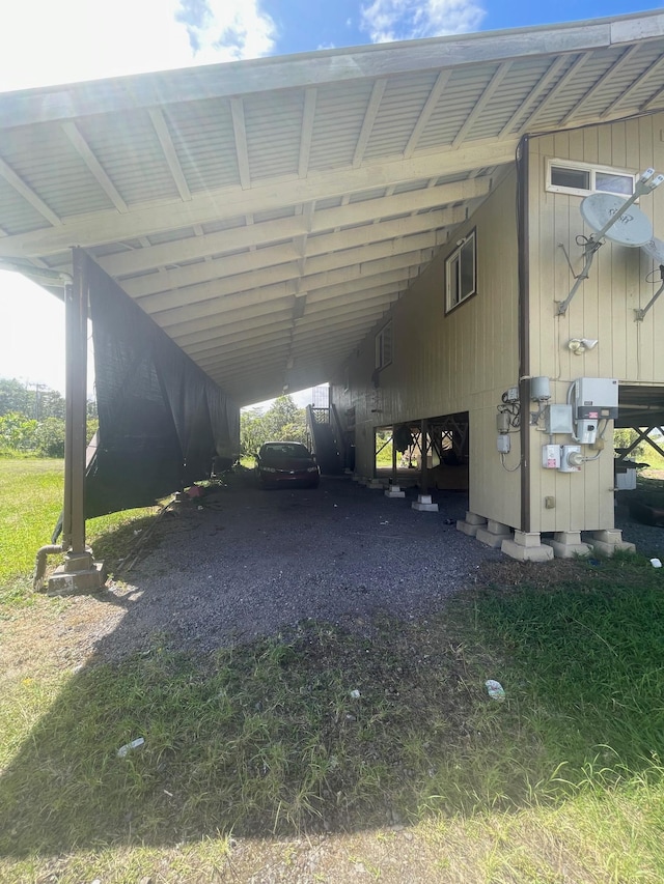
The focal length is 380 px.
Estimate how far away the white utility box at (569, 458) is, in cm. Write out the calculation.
Edge pixels: (570, 444), (570, 472)
Physical size ≈ 31.3 cm
Size in pixels = 472 - 444 = 28 px
Depth = focal length · physical size / size in pixels = 380 · 31.3 / 28 = 424.8 cm
